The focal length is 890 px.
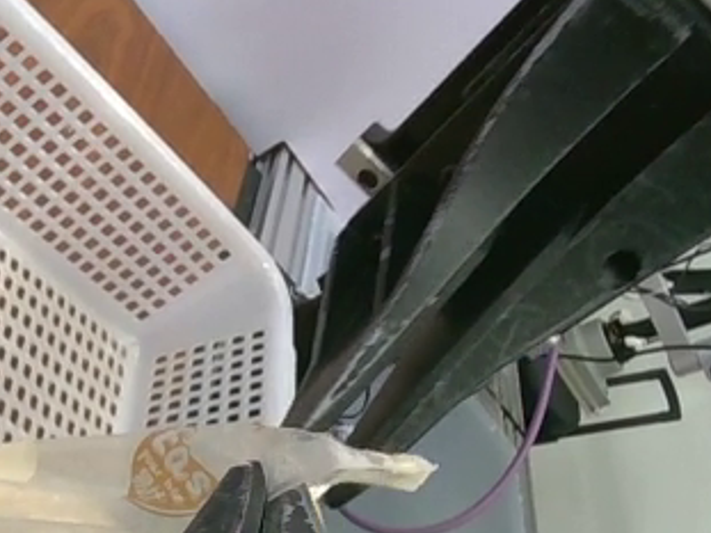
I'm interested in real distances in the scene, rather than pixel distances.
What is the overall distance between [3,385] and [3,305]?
0.049 m

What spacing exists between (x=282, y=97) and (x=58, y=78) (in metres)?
0.468

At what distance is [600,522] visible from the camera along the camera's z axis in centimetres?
260.8

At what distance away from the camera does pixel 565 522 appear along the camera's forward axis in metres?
2.650

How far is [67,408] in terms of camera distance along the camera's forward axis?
509 millimetres

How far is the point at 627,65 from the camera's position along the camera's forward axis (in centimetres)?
18.5

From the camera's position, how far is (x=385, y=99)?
36.94 inches

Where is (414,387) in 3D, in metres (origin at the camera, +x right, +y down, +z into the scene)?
(0.013, 0.027, 0.195)

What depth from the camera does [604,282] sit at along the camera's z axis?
0.659 ft

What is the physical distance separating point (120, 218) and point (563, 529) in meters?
2.381

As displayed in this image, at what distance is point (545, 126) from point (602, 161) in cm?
1.9

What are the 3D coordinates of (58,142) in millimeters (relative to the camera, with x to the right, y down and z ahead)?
(-170, -70, 508)

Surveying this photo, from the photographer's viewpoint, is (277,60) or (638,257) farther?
(277,60)

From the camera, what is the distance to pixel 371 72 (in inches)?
36.23

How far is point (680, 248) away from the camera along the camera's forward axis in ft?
0.646

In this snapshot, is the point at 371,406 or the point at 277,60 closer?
the point at 371,406

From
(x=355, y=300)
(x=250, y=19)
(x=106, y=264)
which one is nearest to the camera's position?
(x=355, y=300)

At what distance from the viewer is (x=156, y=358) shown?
0.584 m

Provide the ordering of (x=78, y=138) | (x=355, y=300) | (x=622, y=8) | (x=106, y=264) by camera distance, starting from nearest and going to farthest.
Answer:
(x=622, y=8)
(x=355, y=300)
(x=78, y=138)
(x=106, y=264)

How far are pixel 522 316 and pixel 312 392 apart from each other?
0.049 meters

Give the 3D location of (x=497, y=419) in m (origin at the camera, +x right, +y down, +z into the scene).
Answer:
(0.191, 0.209, 1.207)

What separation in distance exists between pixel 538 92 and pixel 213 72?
2.561 feet

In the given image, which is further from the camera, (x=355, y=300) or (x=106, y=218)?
(x=106, y=218)
